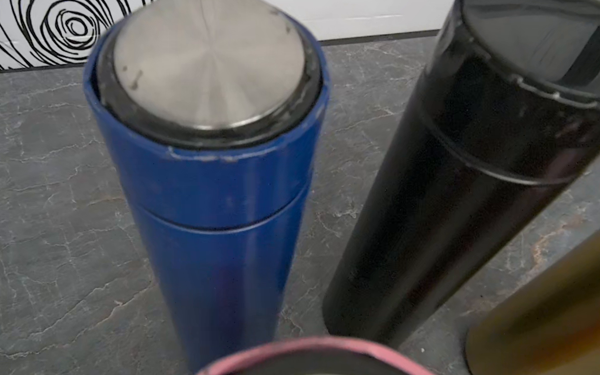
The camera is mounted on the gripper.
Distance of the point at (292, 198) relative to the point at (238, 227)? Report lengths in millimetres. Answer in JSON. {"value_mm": 18}
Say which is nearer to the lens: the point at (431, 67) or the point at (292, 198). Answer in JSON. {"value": "point at (292, 198)"}
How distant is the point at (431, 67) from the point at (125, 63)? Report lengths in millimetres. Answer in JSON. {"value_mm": 98}
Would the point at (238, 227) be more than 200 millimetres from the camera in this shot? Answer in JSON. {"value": false}
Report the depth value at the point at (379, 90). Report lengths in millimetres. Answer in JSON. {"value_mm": 459}
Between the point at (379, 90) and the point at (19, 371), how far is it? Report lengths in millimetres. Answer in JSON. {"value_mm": 410}
